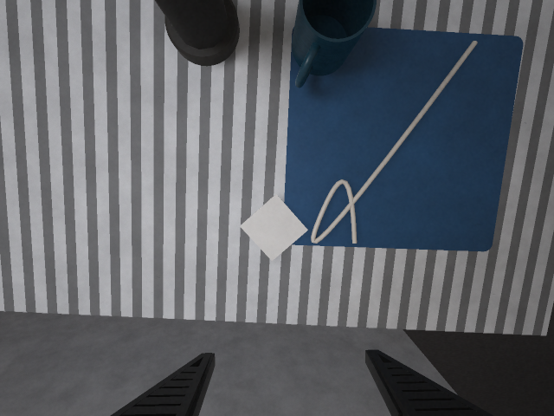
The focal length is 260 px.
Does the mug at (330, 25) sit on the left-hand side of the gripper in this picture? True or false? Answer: false
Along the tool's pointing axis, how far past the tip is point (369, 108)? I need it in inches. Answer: 10.9 in
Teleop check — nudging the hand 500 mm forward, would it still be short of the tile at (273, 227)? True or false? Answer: false
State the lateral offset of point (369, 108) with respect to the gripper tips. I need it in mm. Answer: right by 122 mm
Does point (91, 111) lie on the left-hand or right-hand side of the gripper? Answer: left
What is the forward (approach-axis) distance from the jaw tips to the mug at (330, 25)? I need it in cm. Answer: 26.8 cm
